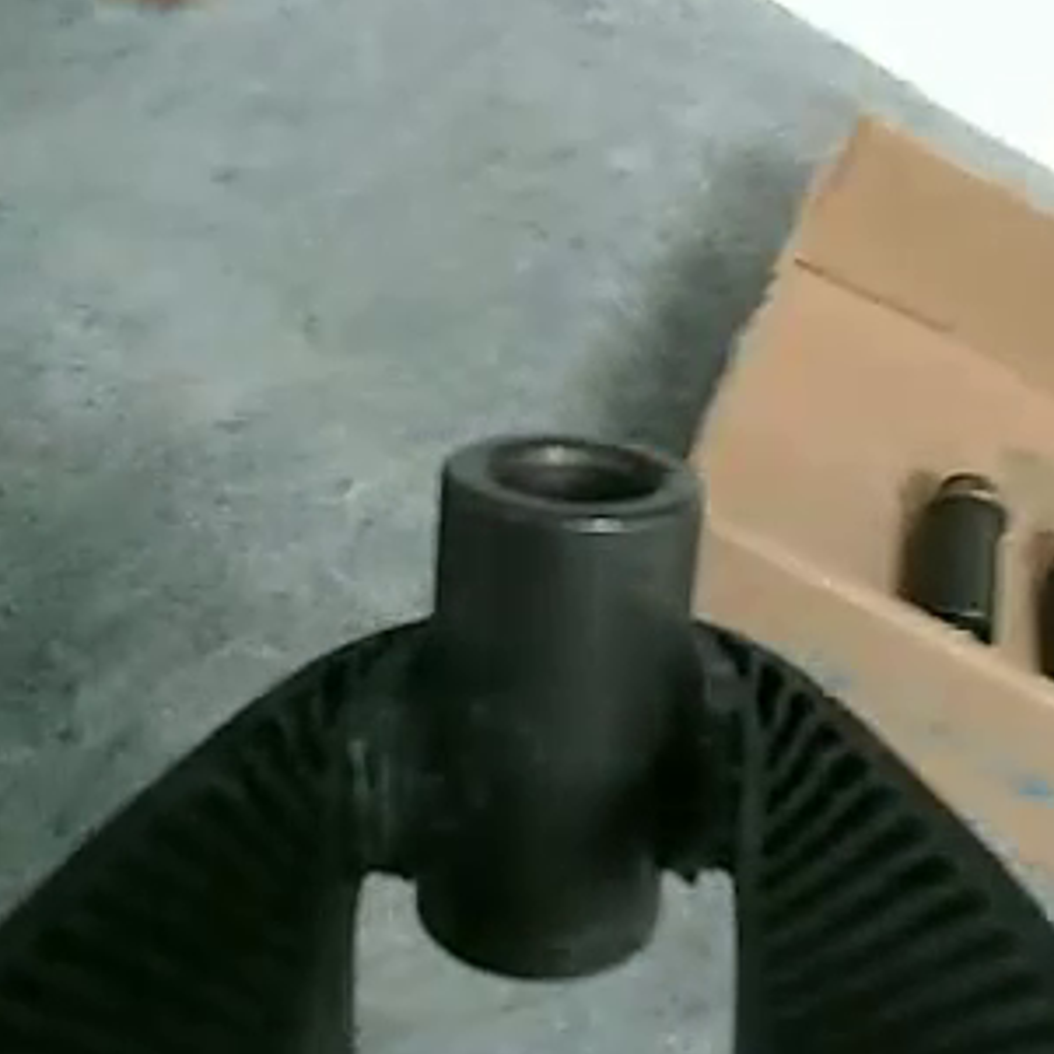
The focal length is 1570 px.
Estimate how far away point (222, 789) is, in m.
0.100
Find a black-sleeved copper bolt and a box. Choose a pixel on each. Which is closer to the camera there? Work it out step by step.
Black-sleeved copper bolt: at (954, 586), depth ≈ 35.7 cm
Box: at (943, 327), depth ≈ 43.7 cm
Depths: 35.7 < 43.7
Closer to the camera: black-sleeved copper bolt
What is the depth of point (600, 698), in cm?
10.9
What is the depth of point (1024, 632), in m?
0.374
